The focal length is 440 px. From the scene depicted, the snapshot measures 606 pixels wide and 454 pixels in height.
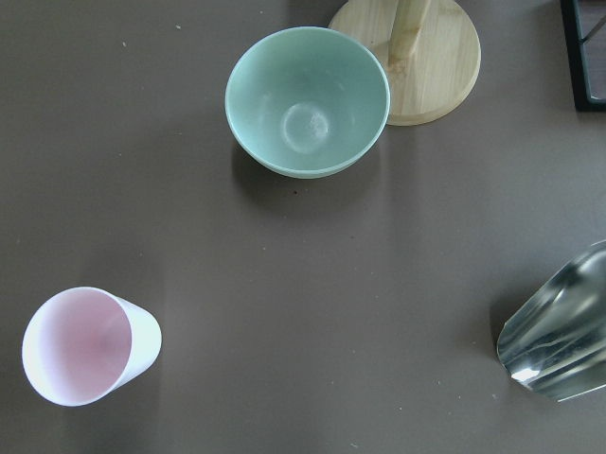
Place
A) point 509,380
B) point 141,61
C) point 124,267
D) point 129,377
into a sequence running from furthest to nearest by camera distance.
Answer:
point 141,61, point 124,267, point 509,380, point 129,377

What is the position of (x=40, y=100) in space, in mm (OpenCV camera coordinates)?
(-260, -123, 431)

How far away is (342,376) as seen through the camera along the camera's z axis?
360 mm

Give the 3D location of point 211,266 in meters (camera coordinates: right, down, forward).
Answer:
(-0.082, 0.036, 0.386)

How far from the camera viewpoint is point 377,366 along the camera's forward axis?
14.21 inches

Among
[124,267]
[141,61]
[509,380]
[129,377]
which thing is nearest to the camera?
[129,377]

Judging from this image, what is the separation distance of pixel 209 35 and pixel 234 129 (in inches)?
5.92

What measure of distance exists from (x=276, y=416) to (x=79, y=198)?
264 millimetres

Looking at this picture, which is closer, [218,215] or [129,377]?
[129,377]

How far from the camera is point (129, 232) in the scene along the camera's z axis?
1.298 ft

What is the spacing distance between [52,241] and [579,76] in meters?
0.512

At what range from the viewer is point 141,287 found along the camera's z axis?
1.260 feet

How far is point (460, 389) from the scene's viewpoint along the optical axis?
0.355 metres

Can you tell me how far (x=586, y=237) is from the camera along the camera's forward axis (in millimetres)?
380

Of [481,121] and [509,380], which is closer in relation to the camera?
[509,380]

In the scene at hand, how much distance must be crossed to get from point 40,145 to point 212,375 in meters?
0.274

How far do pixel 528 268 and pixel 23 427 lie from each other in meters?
0.446

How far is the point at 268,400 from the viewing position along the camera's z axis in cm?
35.8

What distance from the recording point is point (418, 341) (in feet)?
1.196

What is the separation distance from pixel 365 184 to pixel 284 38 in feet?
0.474

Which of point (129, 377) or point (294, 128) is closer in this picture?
point (129, 377)

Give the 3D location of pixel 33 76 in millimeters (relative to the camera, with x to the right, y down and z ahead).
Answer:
(-271, -150, 437)

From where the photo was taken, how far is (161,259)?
0.389m
